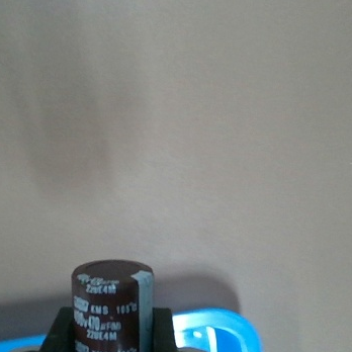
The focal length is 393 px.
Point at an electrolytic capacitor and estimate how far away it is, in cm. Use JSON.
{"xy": [112, 338], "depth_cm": 13.0}
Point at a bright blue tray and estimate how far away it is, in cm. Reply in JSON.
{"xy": [216, 336], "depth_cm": 28.8}
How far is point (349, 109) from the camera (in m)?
0.26
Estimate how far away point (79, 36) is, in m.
0.23
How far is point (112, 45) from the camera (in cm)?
23.4
